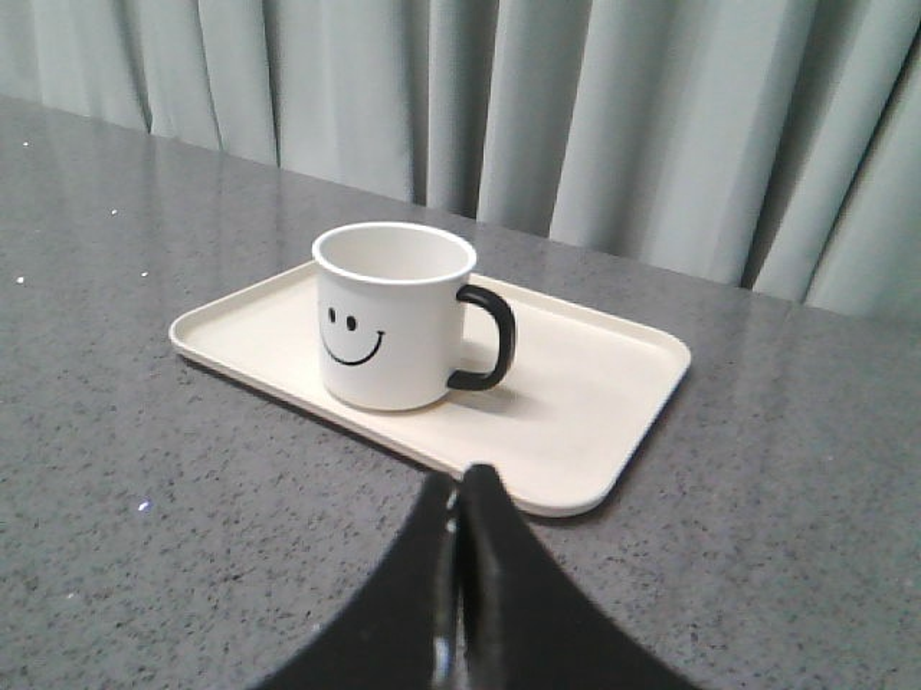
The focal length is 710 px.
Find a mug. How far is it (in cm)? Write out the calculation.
Position in the image: (392, 315)
Edges: (318, 321), (511, 309)
Span in pixels = sqrt((511 - 318)**2 + (321 - 309)**2) = 193 px
Actual span ~ 11.0 cm
Depth = focal length * actual span / span in pixels = 710 * 11.0 / 193 = 40.5 cm
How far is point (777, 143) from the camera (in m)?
0.594
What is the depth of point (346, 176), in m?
0.815
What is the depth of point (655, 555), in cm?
33.3
